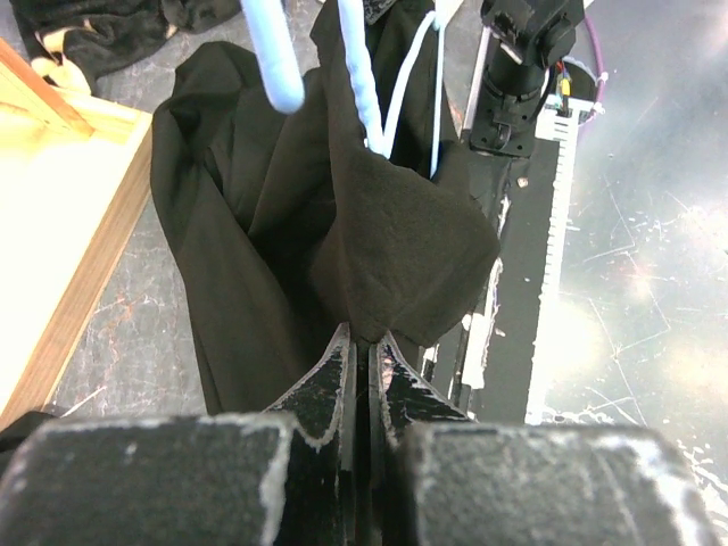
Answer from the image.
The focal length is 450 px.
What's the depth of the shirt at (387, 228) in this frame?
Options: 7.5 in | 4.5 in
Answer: 4.5 in
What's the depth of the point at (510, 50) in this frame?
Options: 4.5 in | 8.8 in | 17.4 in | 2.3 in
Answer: 17.4 in
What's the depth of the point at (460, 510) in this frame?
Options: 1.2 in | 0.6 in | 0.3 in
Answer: 1.2 in
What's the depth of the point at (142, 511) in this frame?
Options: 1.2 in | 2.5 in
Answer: 1.2 in
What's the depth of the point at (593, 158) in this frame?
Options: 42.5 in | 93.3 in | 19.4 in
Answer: 19.4 in
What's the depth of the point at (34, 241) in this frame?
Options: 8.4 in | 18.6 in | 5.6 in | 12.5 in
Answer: 18.6 in
